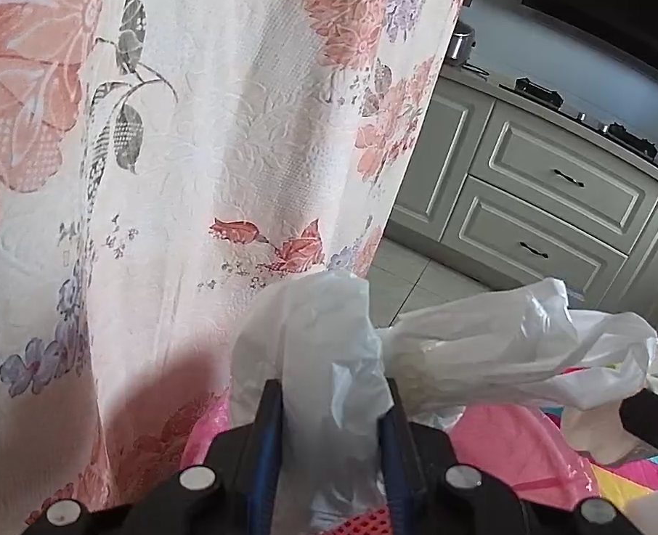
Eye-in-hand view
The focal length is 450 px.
Give the depth of the white bag near (333, 380) relative to the camera. Roughly is fine.
Around 11 centimeters.
Give the depth of the spot at (159, 260) relative to the camera. Roughly is fine.
Around 23 centimeters.
Give the depth of the spot at (174, 372) relative to the camera. Roughly is fine.
Around 29 centimeters.
Give the depth of the spot at (105, 12) relative to the camera. Roughly is fine.
Around 11 centimeters.
Give the depth of the spot at (438, 214) relative to the camera. Roughly is fine.
Around 180 centimeters.
Give the depth of the spot at (81, 361) relative to the camera. Roughly is fine.
Around 14 centimeters.
